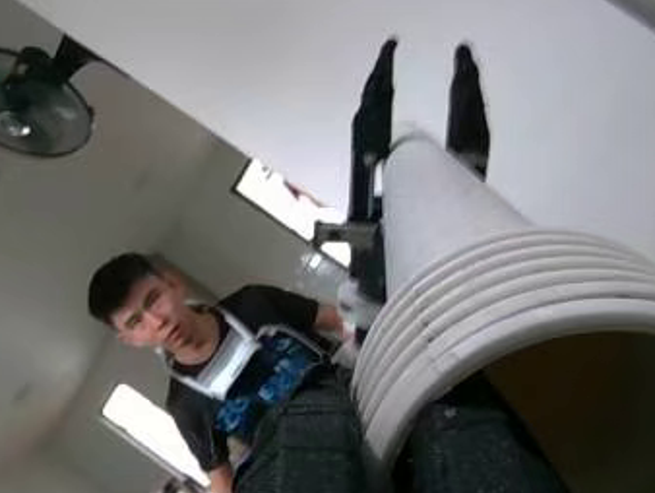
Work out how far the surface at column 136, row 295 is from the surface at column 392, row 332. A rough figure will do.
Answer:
126 cm
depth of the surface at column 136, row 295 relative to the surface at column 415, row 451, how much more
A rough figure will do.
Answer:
123 cm
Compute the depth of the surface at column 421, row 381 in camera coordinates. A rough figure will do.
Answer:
8 cm
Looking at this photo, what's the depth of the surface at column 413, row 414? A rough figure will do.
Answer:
8 cm
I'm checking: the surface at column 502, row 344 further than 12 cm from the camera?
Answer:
No
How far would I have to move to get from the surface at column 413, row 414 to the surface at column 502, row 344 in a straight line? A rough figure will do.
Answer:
1 cm
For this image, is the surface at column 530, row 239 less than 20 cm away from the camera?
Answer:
Yes
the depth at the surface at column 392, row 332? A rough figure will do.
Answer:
9 cm
